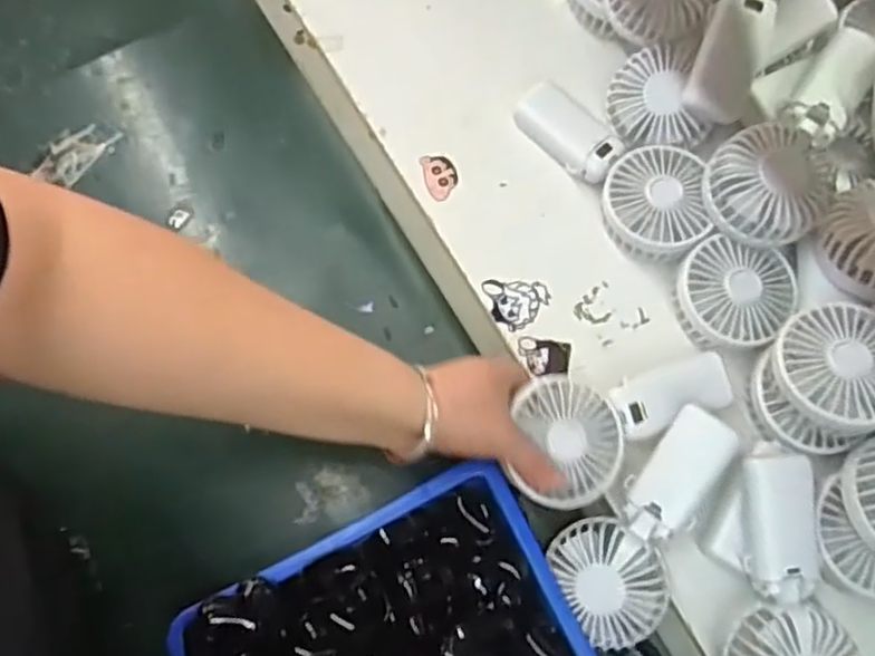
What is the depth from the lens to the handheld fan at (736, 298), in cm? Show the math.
Opposite edges: (675, 292), (798, 292)
Actual span across the line of sight ~ 9.4 cm
Apparent span = 798 - 675 = 123 px
Focal length ~ 750 px
Distance from the camera = focal length * actual span / apparent span = 750 * 9.4 / 123 = 57.3 cm
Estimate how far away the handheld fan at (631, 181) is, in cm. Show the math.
Opposite edges: (542, 82), (687, 251)
Actual span across the line of sight ~ 17.8 cm
Apparent span = sqrt((687 - 542)**2 + (251 - 82)**2) = 223 px
Distance from the camera = focal length * actual span / apparent span = 750 * 17.8 / 223 = 59.9 cm
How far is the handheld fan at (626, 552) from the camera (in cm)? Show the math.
Opposite edges: (738, 439), (570, 608)
Actual span across the line of sight ~ 16.8 cm
Apparent span = sqrt((738 - 570)**2 + (608 - 439)**2) = 238 px
Distance from the camera = focal length * actual span / apparent span = 750 * 16.8 / 238 = 52.9 cm
